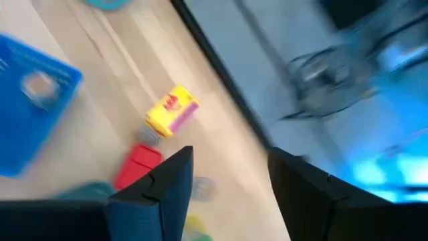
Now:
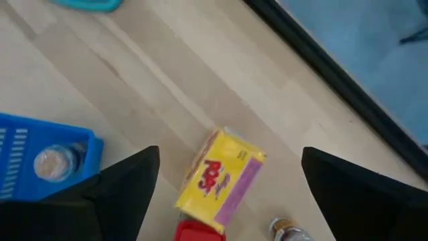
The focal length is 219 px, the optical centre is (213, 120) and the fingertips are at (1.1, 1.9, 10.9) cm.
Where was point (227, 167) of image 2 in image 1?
[180, 101]
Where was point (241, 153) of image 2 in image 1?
[189, 97]
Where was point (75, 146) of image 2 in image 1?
[62, 81]
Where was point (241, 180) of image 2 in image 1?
[187, 110]
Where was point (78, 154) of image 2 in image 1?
[63, 86]
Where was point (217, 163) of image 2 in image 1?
[175, 97]
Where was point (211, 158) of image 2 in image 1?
[172, 94]
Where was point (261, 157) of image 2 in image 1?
[198, 103]
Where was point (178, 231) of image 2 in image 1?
[134, 148]
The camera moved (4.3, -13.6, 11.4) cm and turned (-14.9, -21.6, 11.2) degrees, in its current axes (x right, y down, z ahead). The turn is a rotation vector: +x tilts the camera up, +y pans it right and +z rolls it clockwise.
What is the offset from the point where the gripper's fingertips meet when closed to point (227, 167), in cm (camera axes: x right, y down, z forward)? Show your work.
Match in image 1: (180, 101)
Lens distortion: small
With the camera's turn undone = (180, 101) rotated by (14.9, 21.6, -11.2) degrees = (255, 39)
Disparity in y = 39 − 167 = -128 px
Pixels from centre = 39 − 120 = -81 px
Depth = (focal length × move down − pixels from centre × move ahead) ÷ disparity = (219 × (-13.6) − (-81) × 11.4) ÷ (-128) = (-2978.4 − (-923.4)) ÷ (-128) = -2055 ÷ (-128) = 16.1 cm
Right of the camera = (x − centre x) × depth ÷ focal length = (227 − 213) × 16.1 ÷ 219 = 1.0 cm
Down from the camera = (y − centre y) × depth ÷ focal length = (167 − 120) × 16.1 ÷ 219 = 3.5 cm
From the fingertips = (right, down, depth) − fingertips = (1.0, 3.5, 16.1) − (1.1, 1.9, 10.9) = (-0.1, 1.6, 5.2) cm
Would closing now pinch that exact spot? no
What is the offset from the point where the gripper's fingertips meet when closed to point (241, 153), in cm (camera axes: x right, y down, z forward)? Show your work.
Match in image 1: (189, 97)
Lens distortion: small
With the camera's turn undone = (189, 97) rotated by (14.9, 21.6, -11.2) degrees = (264, 32)
Disparity in y = 32 − 153 = -121 px
Pixels from centre = 32 − 120 = -88 px
Depth = (focal length × move down − pixels from centre × move ahead) ÷ disparity = (219 × (-13.6) − (-88) × 11.4) ÷ (-121) = (-2978.4 − (-1003.2)) ÷ (-121) = -1975.2 ÷ (-121) = 16.3 cm
Right of the camera = (x − centre x) × depth ÷ focal length = (241 − 213) × 16.3 ÷ 219 = 2.1 cm
Down from the camera = (y − centre y) × depth ÷ focal length = (153 − 120) × 16.3 ÷ 219 = 2.5 cm
From the fingertips = (right, down, depth) − fingertips = (2.1, 2.5, 16.3) − (1.1, 1.9, 10.9) = (1.0, 0.6, 5.4) cm
Would closing now pinch that exact spot? no
